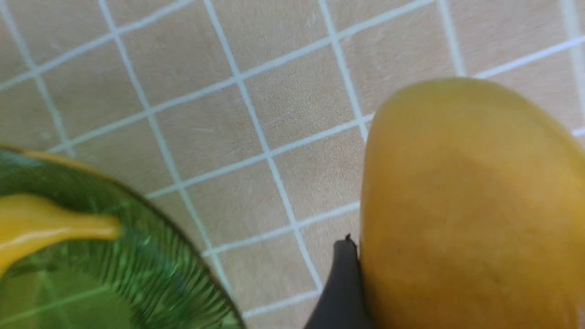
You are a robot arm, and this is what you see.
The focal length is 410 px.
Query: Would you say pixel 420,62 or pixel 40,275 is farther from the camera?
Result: pixel 40,275
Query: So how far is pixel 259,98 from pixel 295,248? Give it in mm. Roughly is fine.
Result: 77
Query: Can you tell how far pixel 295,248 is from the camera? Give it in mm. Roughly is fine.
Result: 211
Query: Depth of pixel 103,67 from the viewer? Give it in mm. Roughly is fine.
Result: 205
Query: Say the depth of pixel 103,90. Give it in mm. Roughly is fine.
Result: 206
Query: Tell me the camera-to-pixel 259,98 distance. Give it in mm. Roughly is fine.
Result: 198
